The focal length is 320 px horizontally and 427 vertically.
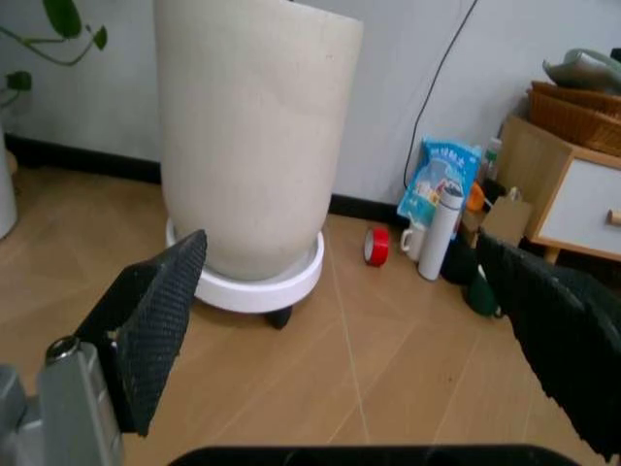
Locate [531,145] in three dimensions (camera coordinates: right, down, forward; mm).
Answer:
(699, -214, 974)

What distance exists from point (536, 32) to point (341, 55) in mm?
880

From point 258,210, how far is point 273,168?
6.5 cm

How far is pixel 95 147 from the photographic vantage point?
41.04 inches

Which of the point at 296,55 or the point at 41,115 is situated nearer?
the point at 296,55

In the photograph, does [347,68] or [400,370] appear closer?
[347,68]

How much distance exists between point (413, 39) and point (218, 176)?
2.561ft

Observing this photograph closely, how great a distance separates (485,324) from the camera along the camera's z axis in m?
0.896

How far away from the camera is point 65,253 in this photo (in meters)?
0.766

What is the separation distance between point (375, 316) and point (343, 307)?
8.7 cm

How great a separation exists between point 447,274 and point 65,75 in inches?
50.65

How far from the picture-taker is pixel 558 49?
103.7cm

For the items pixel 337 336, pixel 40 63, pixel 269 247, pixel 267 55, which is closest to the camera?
pixel 267 55

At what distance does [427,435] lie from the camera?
61.8 cm

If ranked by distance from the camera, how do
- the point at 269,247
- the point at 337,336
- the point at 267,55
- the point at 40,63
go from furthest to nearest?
1. the point at 40,63
2. the point at 337,336
3. the point at 269,247
4. the point at 267,55

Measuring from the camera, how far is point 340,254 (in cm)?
100.0

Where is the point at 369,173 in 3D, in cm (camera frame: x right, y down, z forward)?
(22.5, -17.3, 115.4)

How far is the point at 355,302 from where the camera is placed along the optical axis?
855 mm

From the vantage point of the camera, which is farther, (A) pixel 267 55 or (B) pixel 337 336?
(B) pixel 337 336

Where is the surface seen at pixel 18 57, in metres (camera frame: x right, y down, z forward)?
(-0.869, -0.402, 0.935)

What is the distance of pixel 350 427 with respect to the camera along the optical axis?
0.595 meters

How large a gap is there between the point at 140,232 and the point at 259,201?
1.648ft

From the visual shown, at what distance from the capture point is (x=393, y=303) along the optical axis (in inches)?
34.73
